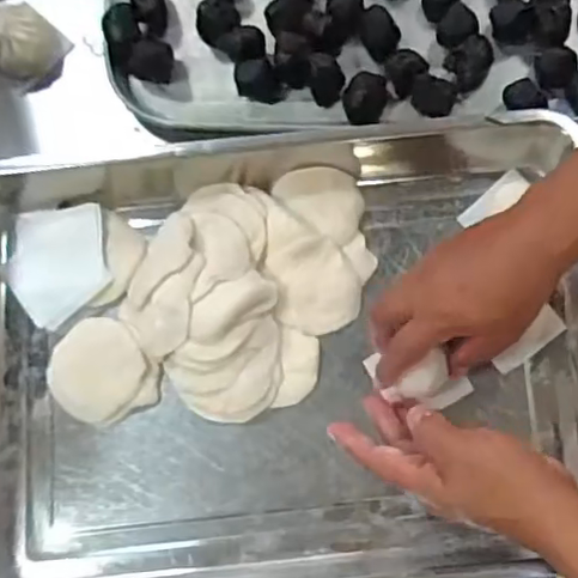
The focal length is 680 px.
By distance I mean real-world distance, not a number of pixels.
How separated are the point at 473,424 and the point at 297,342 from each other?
150 mm

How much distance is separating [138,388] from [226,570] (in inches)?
5.98

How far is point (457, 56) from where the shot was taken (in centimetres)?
56.3

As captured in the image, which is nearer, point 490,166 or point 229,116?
point 490,166

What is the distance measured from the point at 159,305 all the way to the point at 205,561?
190 millimetres

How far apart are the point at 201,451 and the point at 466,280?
0.789 feet

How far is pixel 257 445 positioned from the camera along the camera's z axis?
52.3 centimetres

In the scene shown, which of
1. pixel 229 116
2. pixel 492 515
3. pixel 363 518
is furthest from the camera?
pixel 229 116

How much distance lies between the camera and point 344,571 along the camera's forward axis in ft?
1.488

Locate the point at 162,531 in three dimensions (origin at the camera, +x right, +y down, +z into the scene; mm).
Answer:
(-91, 182, 514)

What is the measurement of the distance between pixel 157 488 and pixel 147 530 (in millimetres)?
31

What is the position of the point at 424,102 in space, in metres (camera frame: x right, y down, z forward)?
(0.116, -0.152, 0.579)

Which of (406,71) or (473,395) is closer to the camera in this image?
(473,395)

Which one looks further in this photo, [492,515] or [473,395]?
[473,395]

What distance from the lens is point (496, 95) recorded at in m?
0.584

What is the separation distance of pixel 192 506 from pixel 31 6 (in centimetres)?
44.4

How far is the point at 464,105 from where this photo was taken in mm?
573

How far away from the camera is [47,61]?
65.1 cm

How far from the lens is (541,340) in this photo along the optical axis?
508mm

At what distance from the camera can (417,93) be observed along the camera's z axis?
57.9cm

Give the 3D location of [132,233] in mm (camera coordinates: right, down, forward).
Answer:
(-118, -39, 591)

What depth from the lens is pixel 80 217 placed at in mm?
594

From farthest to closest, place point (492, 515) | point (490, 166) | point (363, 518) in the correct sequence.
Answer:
point (490, 166) → point (363, 518) → point (492, 515)
